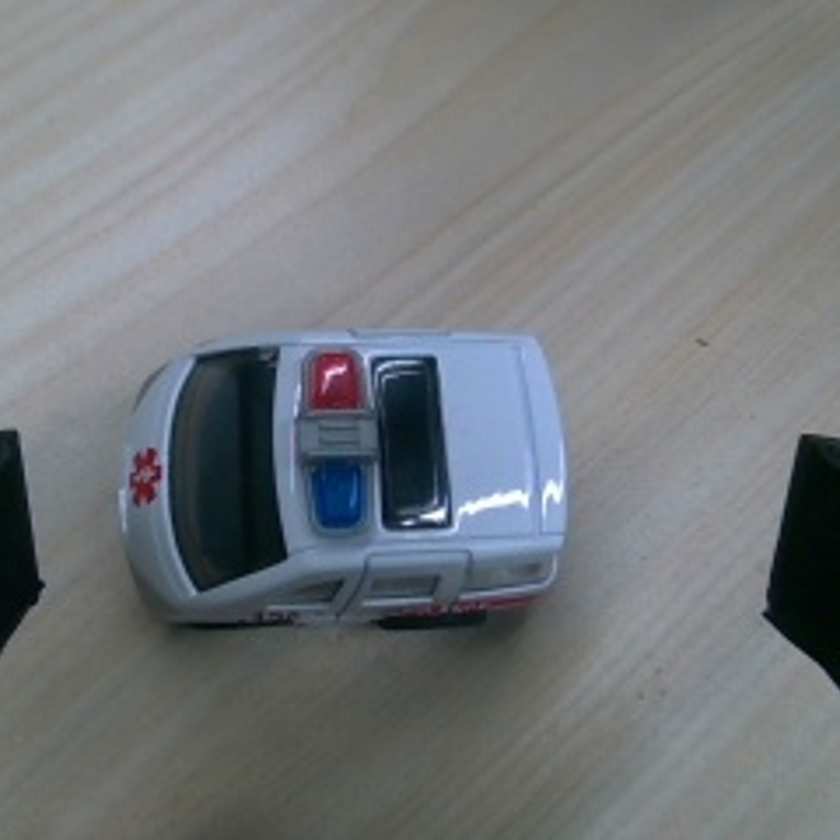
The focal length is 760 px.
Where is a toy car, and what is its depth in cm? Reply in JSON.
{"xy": [344, 460], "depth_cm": 10.3}
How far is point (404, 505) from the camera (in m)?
0.102
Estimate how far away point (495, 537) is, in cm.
10.2
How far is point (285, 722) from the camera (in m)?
0.118
